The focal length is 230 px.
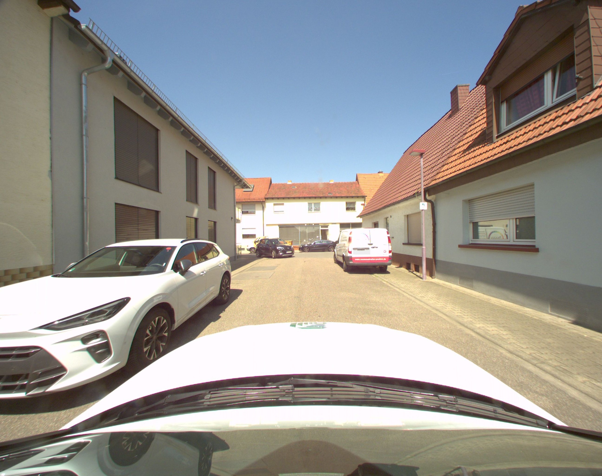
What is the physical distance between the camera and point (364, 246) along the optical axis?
9.10 meters

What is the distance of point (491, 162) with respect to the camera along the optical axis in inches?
200

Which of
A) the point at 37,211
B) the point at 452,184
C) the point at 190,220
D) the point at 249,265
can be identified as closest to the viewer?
the point at 37,211

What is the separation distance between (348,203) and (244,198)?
1305 centimetres

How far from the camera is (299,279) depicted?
318 inches

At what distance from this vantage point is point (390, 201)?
11.6 metres

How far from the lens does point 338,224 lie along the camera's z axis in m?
28.1

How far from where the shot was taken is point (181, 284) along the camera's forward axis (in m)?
3.49

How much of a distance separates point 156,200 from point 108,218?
206 centimetres

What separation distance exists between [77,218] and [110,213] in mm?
886

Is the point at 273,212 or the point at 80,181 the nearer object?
the point at 80,181

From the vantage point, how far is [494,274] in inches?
218

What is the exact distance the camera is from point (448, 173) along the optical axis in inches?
280

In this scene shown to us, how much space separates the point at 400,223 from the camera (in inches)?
435

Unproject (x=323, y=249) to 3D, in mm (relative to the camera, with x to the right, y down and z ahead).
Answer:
(2061, 1436, 25137)

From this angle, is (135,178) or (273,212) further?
(273,212)

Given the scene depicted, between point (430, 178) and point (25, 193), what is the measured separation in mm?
10872

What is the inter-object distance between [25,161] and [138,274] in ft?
12.0

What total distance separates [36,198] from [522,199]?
32.6 ft

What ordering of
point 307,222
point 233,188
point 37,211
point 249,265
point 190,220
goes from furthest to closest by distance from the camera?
1. point 307,222
2. point 233,188
3. point 249,265
4. point 190,220
5. point 37,211

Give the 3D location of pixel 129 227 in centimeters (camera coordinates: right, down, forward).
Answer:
(-517, -26, 665)

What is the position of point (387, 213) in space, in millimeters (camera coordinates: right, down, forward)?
(4639, -1291, 12704)
